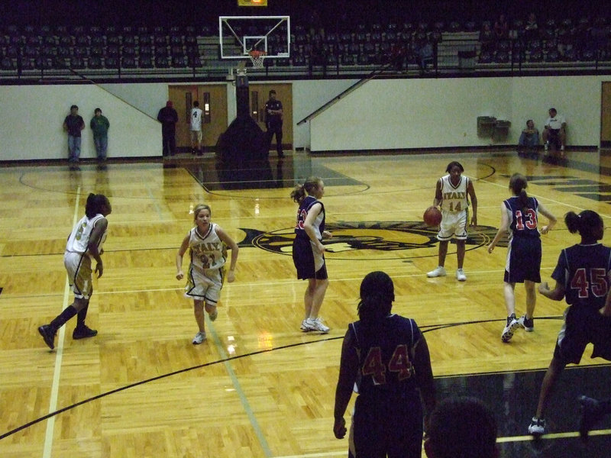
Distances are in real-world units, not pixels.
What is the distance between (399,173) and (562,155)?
7.10 meters

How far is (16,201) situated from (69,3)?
15241mm

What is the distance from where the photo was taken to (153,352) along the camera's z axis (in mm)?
8438

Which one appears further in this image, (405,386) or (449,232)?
(449,232)

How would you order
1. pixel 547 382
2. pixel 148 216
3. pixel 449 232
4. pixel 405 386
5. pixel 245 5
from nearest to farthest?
1. pixel 405 386
2. pixel 547 382
3. pixel 449 232
4. pixel 148 216
5. pixel 245 5

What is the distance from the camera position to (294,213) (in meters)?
16.6

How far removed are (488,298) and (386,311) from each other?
20.0 ft

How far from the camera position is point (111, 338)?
8.91 meters

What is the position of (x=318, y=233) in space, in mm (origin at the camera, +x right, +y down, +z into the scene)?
(132, 49, 8703)

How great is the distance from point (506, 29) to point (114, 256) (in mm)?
23191

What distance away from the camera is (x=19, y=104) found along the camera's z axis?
90.4 ft

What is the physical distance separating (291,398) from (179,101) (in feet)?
79.5

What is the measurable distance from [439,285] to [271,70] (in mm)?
21140

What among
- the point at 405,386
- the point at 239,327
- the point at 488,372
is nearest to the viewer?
the point at 405,386

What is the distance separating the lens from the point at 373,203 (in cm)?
1797

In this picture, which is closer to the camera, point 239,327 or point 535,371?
point 535,371

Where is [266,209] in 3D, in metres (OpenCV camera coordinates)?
(-0.75, -0.38, 17.23)

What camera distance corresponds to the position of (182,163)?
27.0 meters

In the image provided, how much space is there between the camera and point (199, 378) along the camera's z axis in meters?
7.62

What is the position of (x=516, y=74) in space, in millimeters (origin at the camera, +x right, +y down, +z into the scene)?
(7315, -5357, 30625)

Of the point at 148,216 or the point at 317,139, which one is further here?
the point at 317,139

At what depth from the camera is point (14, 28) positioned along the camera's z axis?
30.7m

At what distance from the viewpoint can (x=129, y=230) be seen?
49.6 feet
